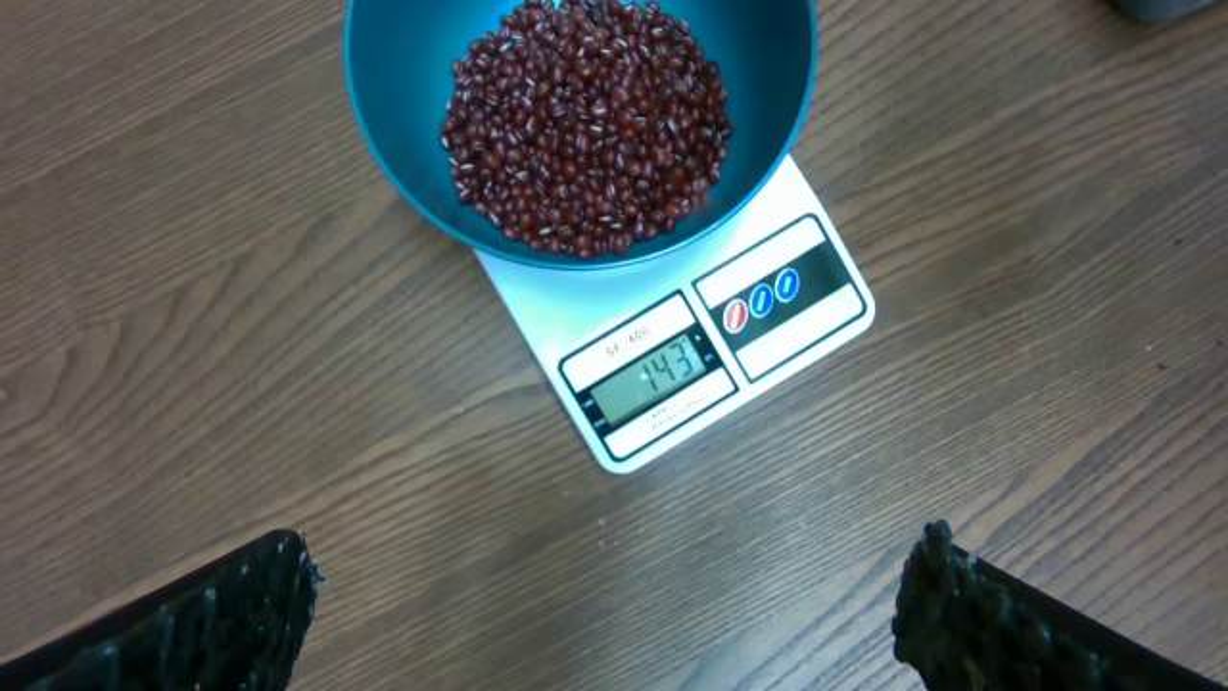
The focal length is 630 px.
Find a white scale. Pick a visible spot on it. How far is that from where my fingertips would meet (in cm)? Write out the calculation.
Where the fingertips would meet: pixel (610, 568), depth ≈ 9.5 cm
White scale: pixel (672, 334), depth ≈ 29.2 cm
Forward = object depth - fingertip depth = 29.2 - 9.5 = 19.7 cm
Right of the fingertips ≈ 2.7 cm
Down from the fingertips ≈ -4.0 cm
Total distance = √(forward² + right² + down²) = √(19.7² + 2.7² + (-4.0)²) = 20.3 cm
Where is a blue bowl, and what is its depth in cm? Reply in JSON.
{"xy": [407, 35], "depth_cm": 24.7}
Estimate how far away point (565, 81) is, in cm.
26.5
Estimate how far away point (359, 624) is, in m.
0.30
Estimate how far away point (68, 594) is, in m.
0.30
